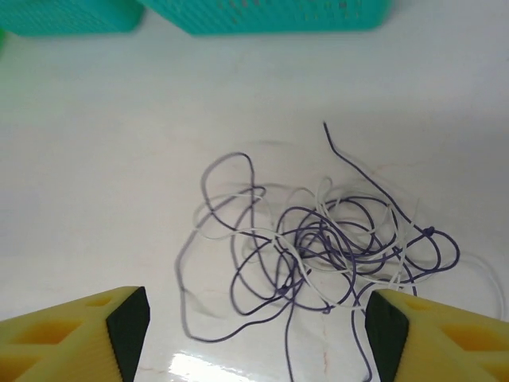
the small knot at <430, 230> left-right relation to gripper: right
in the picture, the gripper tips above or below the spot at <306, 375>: above
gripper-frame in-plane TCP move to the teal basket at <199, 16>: left 5 centimetres / up 9 centimetres
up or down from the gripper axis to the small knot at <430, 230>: down
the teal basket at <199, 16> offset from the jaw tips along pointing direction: 24 centimetres
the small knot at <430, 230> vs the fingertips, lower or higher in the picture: higher
